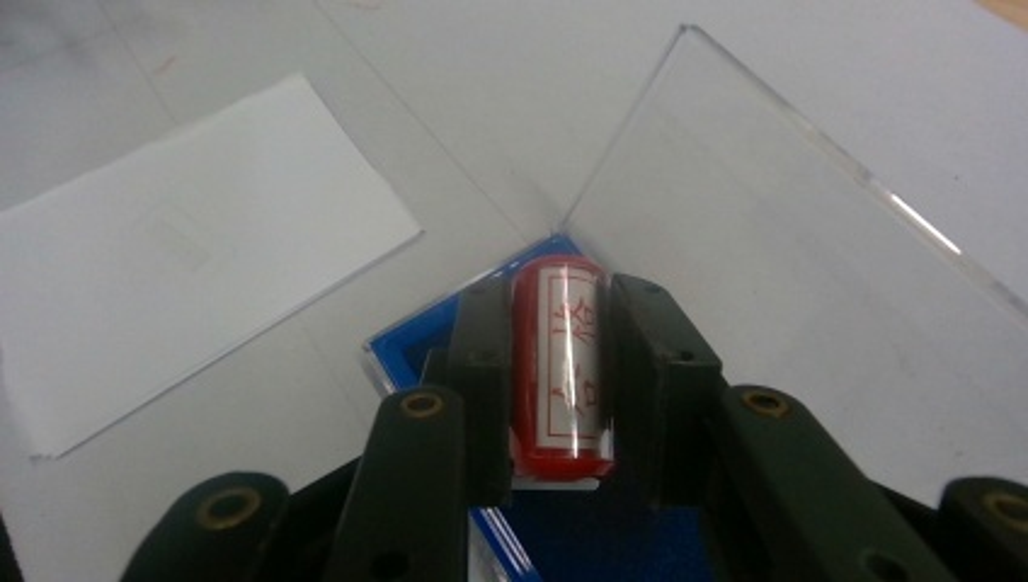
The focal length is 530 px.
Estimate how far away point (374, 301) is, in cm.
20.4
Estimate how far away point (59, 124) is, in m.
0.24
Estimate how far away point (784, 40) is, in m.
0.28
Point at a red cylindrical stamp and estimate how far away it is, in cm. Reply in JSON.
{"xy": [561, 430], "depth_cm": 9.0}
